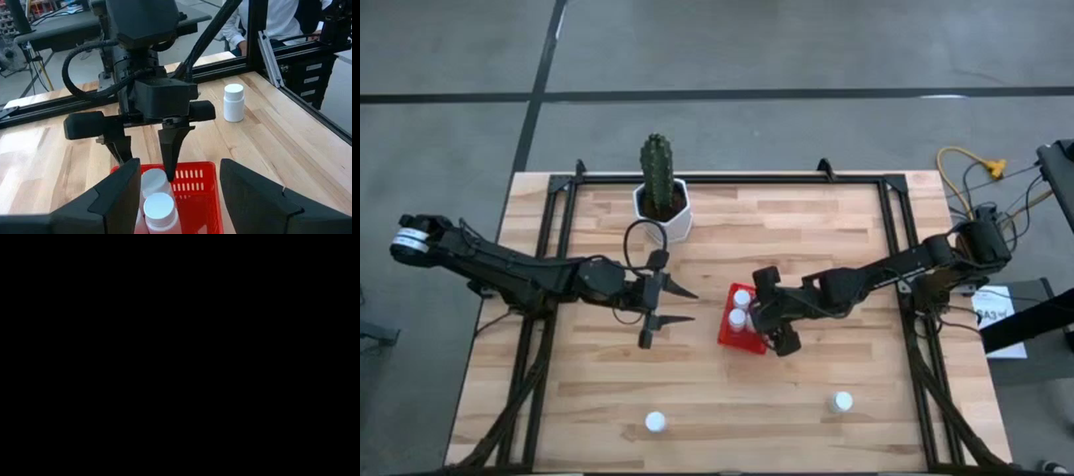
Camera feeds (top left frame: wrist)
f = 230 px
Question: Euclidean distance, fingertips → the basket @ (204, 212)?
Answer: Around 27.4 centimeters, I'd say.

